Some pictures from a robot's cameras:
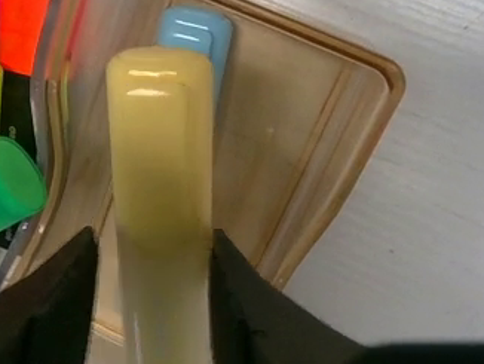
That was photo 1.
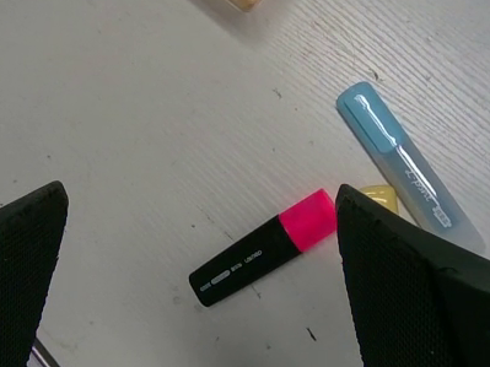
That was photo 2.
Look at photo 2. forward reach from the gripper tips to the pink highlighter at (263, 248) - 53 millimeters
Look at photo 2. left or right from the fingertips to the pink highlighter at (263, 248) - right
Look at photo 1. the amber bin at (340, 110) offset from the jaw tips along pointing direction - 58 millimeters
